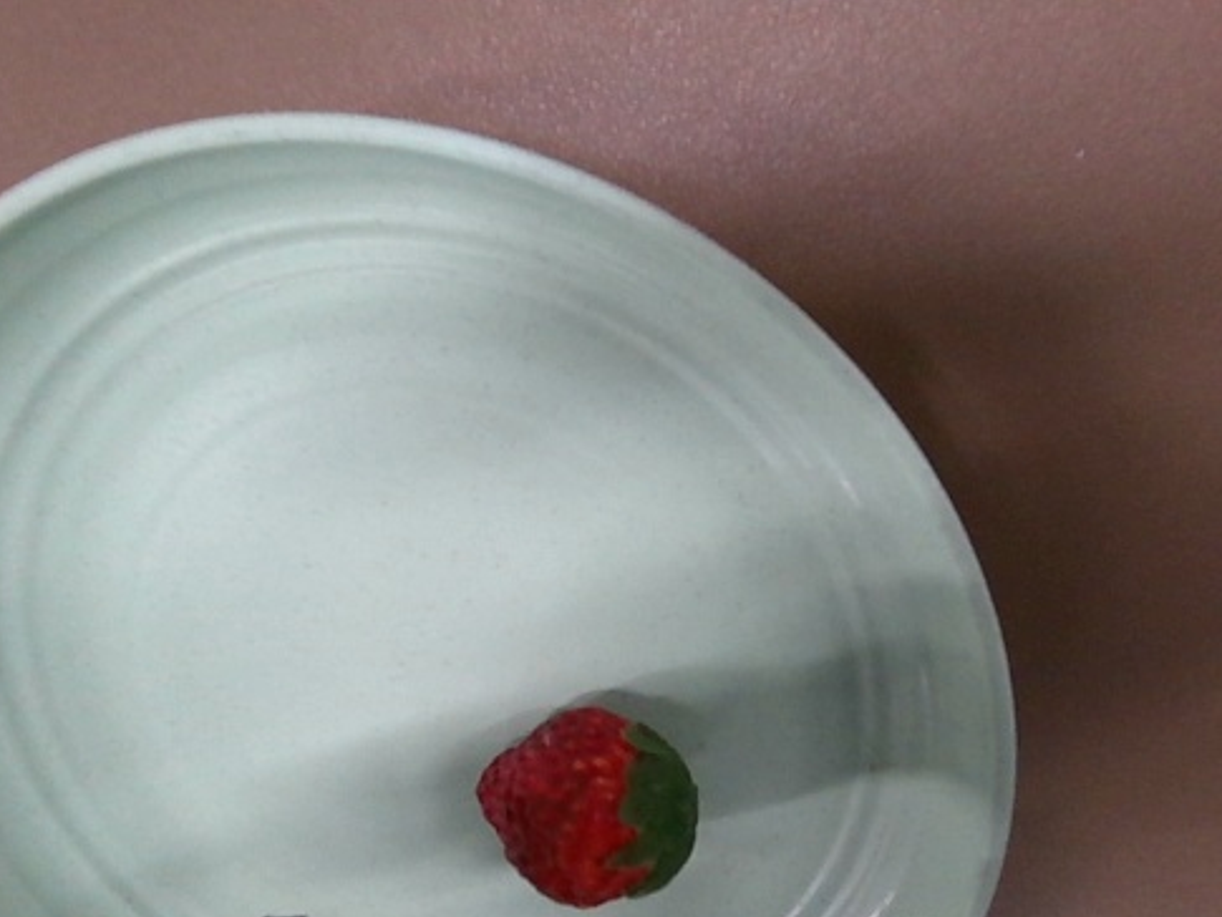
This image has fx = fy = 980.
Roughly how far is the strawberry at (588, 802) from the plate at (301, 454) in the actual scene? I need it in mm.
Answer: 75
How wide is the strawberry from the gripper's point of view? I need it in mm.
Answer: 32
